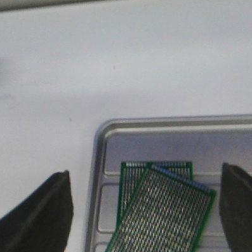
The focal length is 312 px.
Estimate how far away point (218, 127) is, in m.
0.269
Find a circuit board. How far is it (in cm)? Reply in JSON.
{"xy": [159, 224], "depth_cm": 23.9}
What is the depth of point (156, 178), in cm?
25.6
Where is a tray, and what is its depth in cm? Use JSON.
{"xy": [192, 125], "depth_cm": 27.3}
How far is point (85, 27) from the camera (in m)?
0.356
